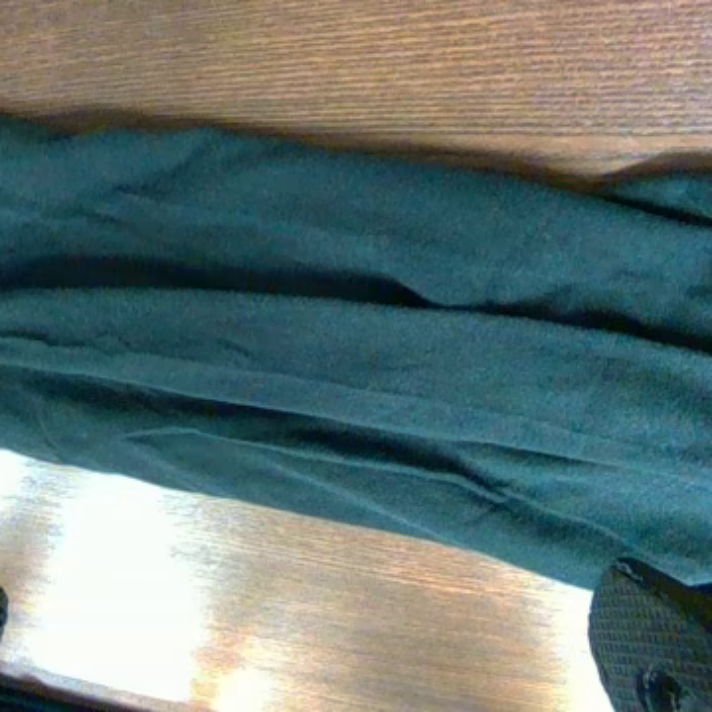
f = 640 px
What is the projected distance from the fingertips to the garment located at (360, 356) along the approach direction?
0.175 meters.
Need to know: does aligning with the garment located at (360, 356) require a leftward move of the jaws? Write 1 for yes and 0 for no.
0
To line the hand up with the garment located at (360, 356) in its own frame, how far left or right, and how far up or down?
Right by 0.027 meters, then down by 0.043 meters.
